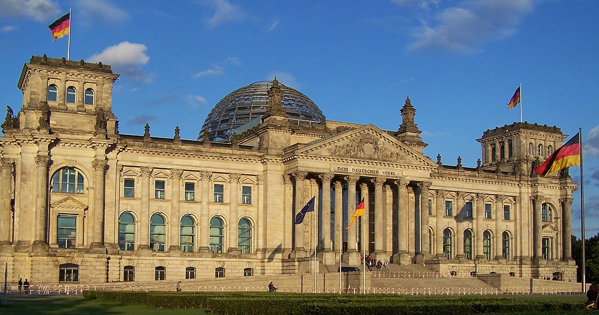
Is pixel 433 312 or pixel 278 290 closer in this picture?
pixel 433 312

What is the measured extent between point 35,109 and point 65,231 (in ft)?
37.9

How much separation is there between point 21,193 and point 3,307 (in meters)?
30.4

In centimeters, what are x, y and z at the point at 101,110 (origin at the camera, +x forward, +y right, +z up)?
(7994, -1866, 447)

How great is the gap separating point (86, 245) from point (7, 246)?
23.1 ft

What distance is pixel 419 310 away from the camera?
41812mm

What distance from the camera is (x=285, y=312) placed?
141ft

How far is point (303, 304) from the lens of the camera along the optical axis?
133 feet

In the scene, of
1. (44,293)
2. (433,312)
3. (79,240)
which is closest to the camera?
(433,312)

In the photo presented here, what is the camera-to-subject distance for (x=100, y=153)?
7906cm

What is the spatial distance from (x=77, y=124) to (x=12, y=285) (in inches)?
639

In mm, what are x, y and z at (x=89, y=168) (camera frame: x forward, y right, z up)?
(79250, -19648, -1038)

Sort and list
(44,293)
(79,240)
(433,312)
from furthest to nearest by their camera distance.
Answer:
(79,240) > (44,293) > (433,312)

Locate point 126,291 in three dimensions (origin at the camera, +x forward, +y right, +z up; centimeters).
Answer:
(5825, -1191, -920)

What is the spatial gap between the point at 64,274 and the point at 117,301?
73.4ft

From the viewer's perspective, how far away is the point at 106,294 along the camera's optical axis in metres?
57.7

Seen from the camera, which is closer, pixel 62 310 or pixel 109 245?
pixel 62 310

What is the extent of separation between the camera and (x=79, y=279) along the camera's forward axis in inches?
2997

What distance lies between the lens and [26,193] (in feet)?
251

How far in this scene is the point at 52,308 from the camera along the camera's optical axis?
156ft

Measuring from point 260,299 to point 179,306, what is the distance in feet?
28.1

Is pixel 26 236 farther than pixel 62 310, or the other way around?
pixel 26 236

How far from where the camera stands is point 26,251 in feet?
245
